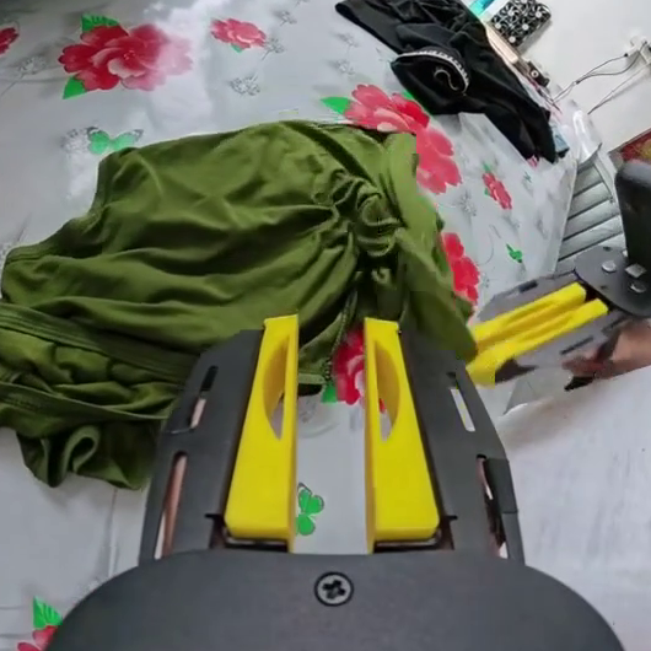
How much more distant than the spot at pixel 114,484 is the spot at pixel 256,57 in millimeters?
Looks like 175 millimetres.

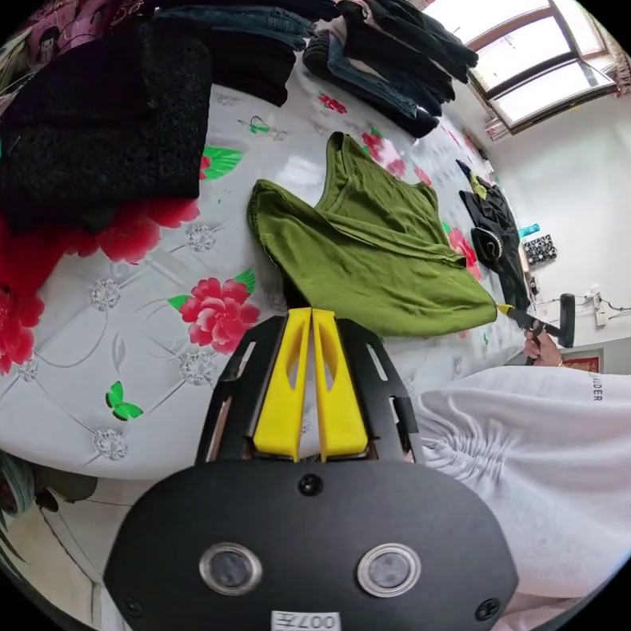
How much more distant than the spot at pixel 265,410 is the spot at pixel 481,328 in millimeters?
Looks like 451 millimetres.

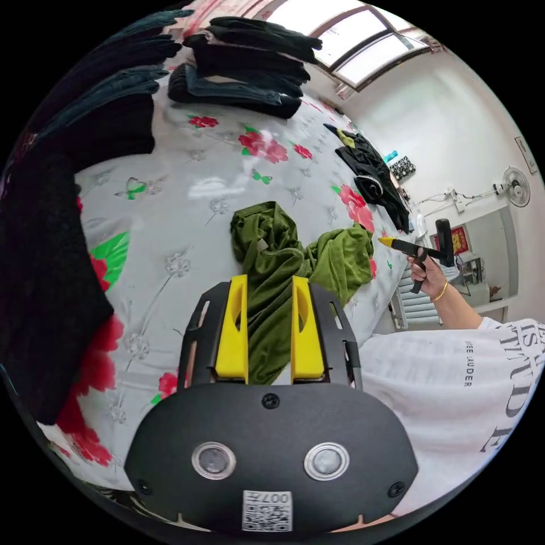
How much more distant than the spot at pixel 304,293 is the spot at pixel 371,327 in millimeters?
Looks like 253 millimetres.

